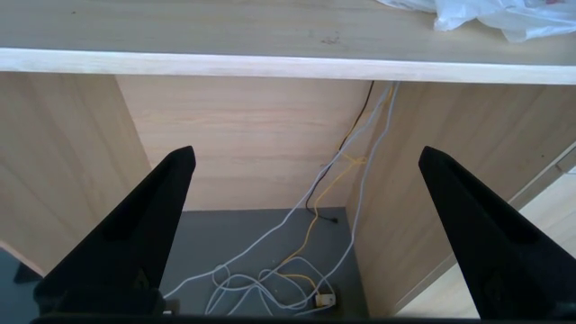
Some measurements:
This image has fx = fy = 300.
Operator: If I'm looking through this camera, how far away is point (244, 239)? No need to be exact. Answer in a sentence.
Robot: Point (244, 239) appears at a camera distance of 1.11 m.
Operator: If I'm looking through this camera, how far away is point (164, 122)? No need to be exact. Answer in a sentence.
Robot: Point (164, 122) appears at a camera distance of 0.85 m.
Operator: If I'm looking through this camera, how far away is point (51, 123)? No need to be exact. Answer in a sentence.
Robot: Point (51, 123) appears at a camera distance of 0.52 m.
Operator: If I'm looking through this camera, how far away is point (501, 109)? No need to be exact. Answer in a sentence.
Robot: Point (501, 109) appears at a camera distance of 0.47 m.
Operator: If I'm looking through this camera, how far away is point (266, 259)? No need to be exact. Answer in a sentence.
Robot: Point (266, 259) appears at a camera distance of 1.08 m.
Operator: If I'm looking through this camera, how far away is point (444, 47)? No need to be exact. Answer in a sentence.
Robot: Point (444, 47) appears at a camera distance of 0.27 m.
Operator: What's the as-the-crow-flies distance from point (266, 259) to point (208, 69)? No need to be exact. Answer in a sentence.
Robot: The distance separating point (266, 259) and point (208, 69) is roughly 0.93 m.
